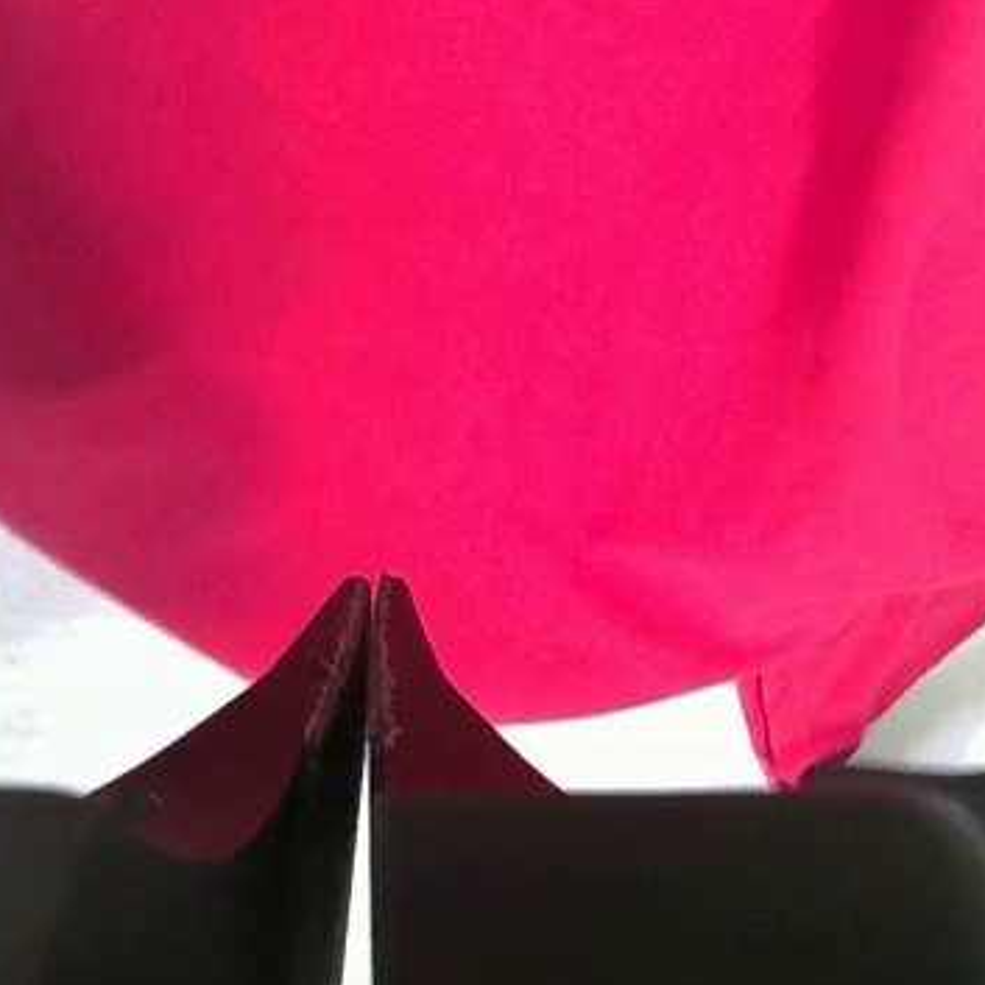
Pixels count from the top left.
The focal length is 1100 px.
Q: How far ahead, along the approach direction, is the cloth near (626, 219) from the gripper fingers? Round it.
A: Approximately 4 in.
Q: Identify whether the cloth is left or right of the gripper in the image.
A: Right.
